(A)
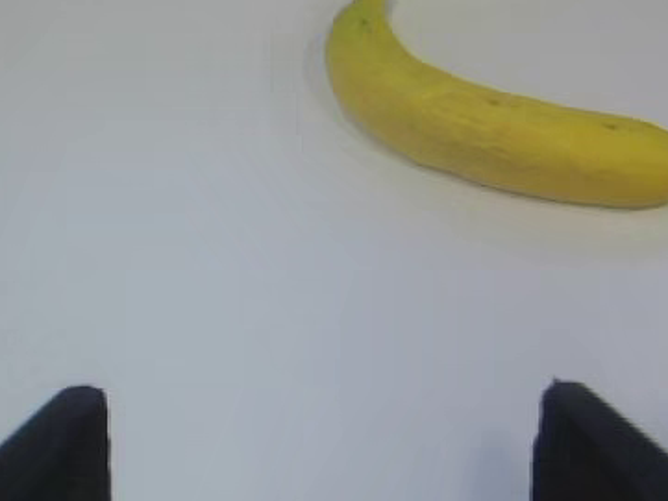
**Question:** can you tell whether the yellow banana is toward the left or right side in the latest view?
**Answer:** Right

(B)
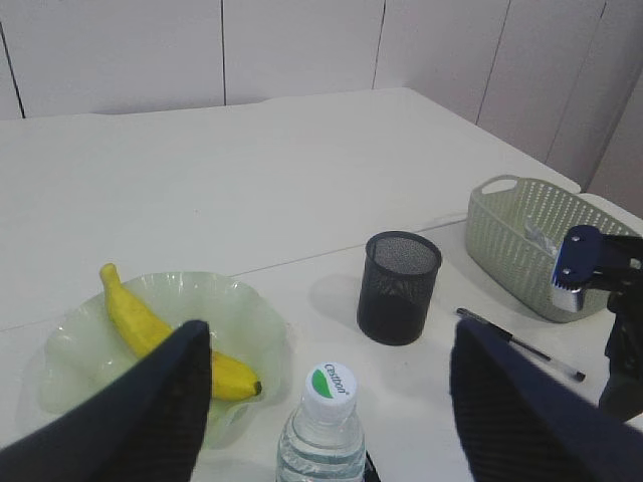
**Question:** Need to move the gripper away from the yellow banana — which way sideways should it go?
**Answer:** Right

